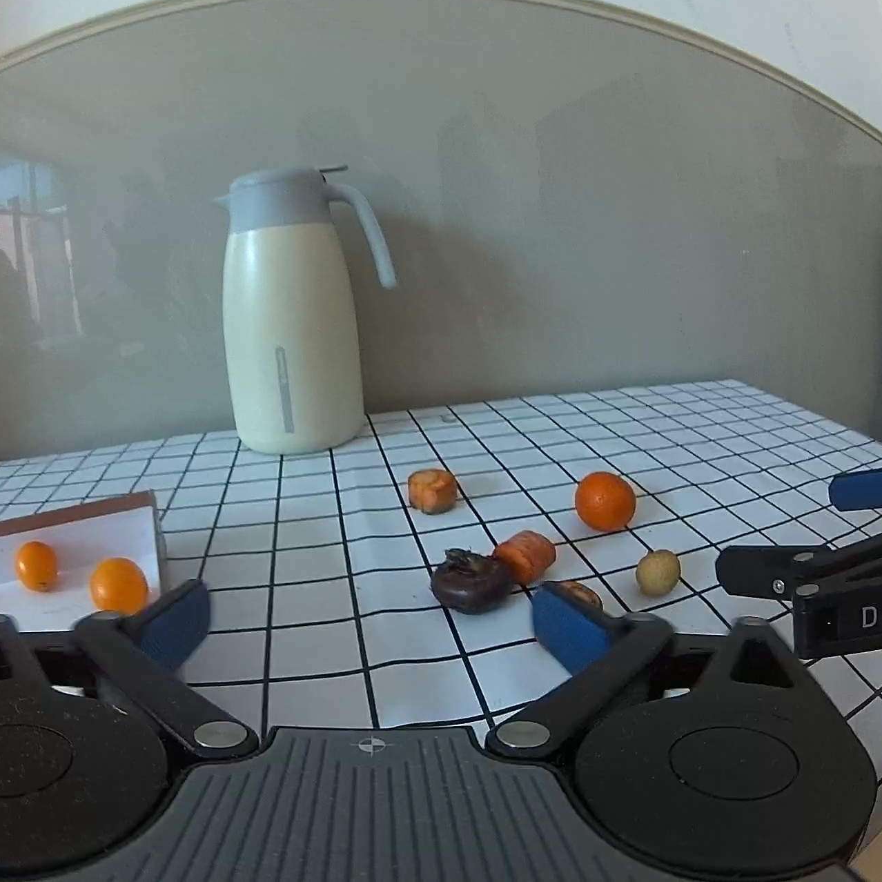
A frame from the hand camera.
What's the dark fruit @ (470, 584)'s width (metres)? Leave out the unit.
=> 0.041
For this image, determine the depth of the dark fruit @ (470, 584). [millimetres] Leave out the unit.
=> 256
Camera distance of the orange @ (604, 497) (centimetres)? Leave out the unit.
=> 31.0
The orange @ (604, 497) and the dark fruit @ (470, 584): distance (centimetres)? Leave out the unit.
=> 12.1
